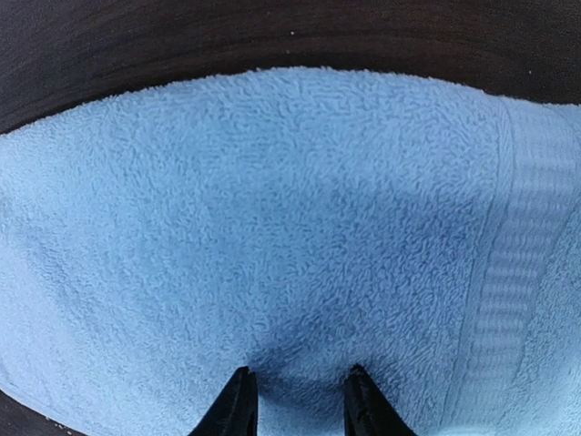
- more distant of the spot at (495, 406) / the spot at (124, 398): spot at (124, 398)
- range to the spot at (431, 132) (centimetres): 7
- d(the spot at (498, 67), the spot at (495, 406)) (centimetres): 12
